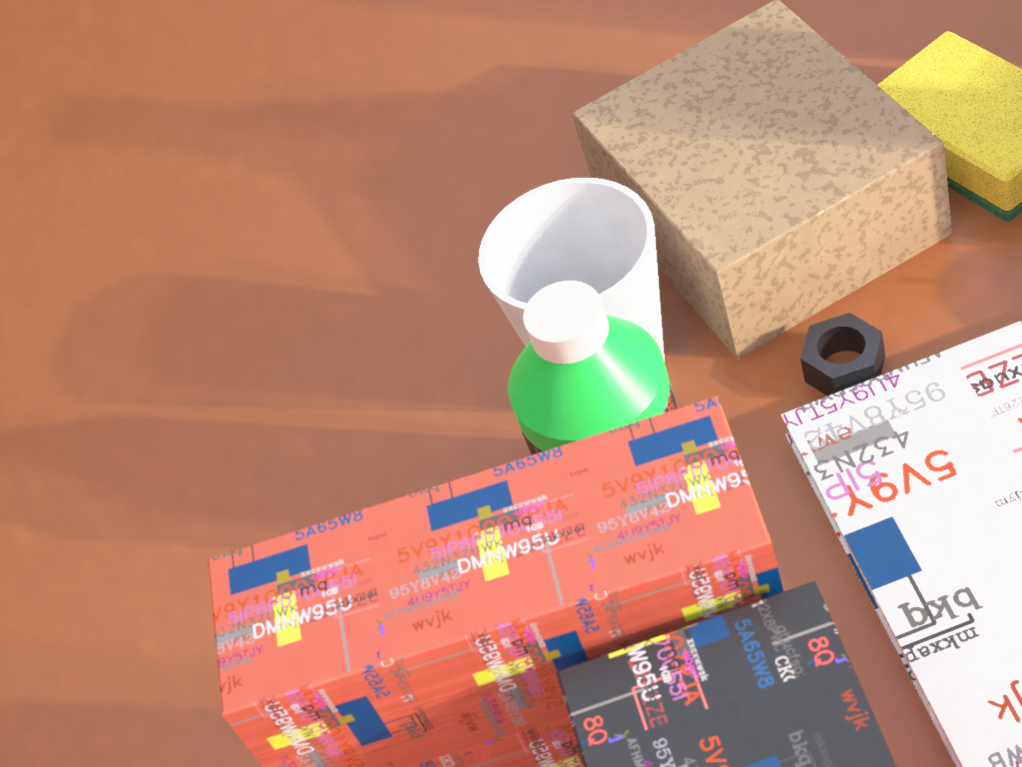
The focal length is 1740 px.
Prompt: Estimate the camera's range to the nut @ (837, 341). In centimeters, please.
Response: 76.9

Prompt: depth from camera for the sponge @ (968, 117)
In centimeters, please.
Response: 80.3

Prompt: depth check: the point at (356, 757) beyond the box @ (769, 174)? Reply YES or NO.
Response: NO

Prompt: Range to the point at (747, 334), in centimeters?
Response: 77.7

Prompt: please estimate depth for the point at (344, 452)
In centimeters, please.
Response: 81.1

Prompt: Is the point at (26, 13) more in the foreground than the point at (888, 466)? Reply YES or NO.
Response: NO

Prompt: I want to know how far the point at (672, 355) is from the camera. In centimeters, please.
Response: 79.8

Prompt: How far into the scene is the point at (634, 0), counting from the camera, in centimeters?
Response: 96.2

